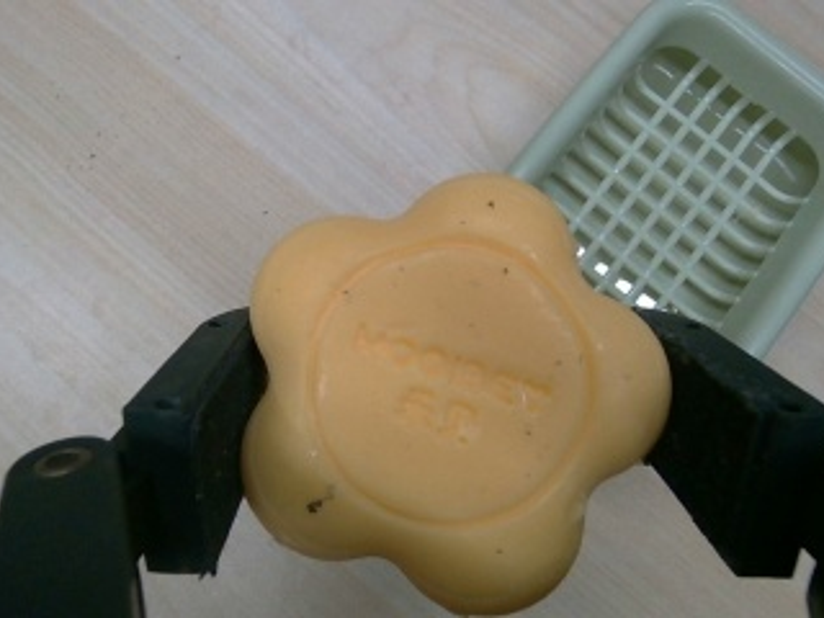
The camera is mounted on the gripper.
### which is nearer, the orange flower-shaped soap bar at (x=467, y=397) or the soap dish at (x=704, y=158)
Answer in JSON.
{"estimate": "orange flower-shaped soap bar"}

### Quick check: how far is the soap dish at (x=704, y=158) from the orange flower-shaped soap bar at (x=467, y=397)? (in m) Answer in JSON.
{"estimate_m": 0.148}

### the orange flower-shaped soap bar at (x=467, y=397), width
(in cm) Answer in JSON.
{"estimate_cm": 5.9}

